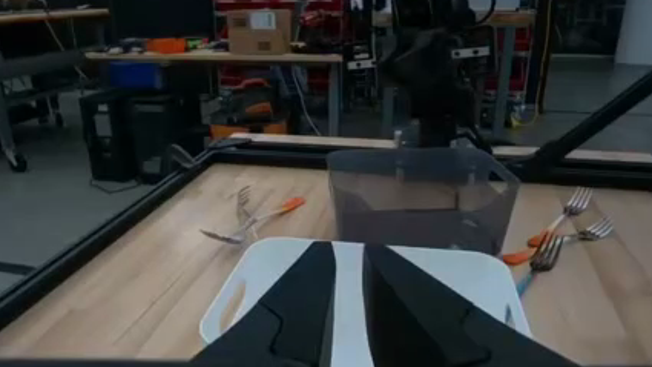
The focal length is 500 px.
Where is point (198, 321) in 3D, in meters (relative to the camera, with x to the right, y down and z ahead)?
(-0.111, 0.120, 0.426)

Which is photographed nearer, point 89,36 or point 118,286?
point 118,286

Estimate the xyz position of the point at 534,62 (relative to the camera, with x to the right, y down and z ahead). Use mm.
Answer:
(1549, -903, 3741)

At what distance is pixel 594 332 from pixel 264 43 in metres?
2.58

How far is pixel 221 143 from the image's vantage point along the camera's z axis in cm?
86.2

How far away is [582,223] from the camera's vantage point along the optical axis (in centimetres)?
60.9

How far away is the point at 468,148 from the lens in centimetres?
63.9

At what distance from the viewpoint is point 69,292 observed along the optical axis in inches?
18.36

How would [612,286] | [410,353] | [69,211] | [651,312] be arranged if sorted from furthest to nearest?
[69,211] > [612,286] > [651,312] > [410,353]

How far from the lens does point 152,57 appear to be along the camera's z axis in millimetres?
2906

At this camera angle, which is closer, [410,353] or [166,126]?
[410,353]

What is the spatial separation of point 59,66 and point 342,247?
3.71 meters

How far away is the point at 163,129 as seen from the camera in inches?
113.13

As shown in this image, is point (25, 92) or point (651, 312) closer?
point (651, 312)

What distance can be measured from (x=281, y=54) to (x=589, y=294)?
2.49 metres

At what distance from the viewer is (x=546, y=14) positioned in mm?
3595

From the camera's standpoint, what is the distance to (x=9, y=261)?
2.15 metres

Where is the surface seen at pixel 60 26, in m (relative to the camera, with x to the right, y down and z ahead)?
(-1.974, -1.162, 3.601)

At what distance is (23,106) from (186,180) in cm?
364.8

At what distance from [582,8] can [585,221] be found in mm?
4948

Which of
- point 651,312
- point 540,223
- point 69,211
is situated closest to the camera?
point 651,312

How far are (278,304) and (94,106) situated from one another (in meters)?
3.25

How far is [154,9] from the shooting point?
4.35 metres
